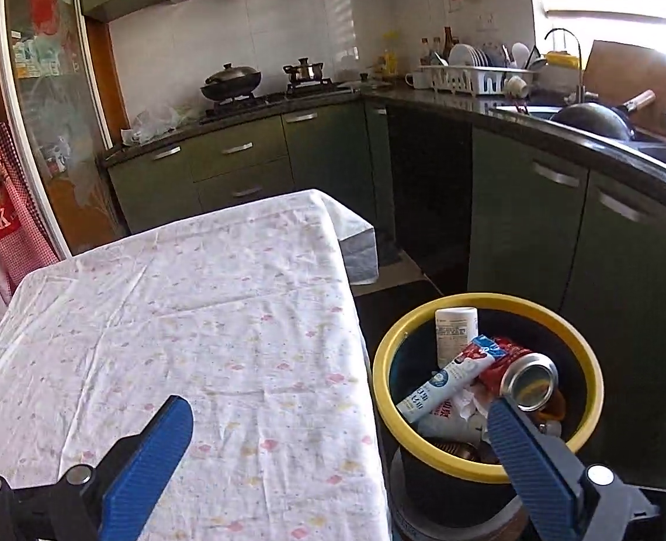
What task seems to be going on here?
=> The gripper seems to be picking items out of a bin or putting them into it.
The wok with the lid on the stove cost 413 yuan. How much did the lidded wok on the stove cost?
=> 413 yuan
Pixel [119, 130] or pixel [446, 68], farther from camera?
=> Pixel [119, 130]
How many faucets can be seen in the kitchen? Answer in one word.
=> One
How far from the white tube at [444, 378] is pixel [310, 113] in m? Roughly is fine.
=> 1.5 m
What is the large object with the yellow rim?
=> It is a dark bin holding discarded items.
Checking: how far is the white tube at [444, 378] from my camera right now in m? Roughly is fine.
=> 0.3 m
What is the distance between the camera and pixel [253, 465] in m? Roughly is fine.
=> 0.2 m
